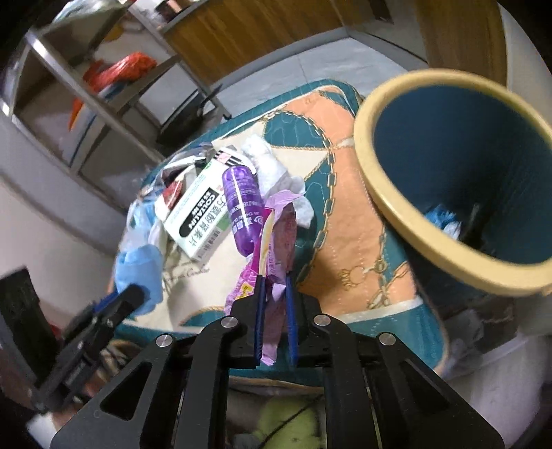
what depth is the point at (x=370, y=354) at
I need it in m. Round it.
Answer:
About 0.06 metres
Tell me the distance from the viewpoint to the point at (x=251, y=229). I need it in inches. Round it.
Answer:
About 6 inches
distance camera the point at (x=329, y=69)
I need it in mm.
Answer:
About 813 millimetres
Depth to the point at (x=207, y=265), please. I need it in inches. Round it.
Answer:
About 9 inches
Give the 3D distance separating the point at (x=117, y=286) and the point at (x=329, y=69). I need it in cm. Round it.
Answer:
About 114 centimetres
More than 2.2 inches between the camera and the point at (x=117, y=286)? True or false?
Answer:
True
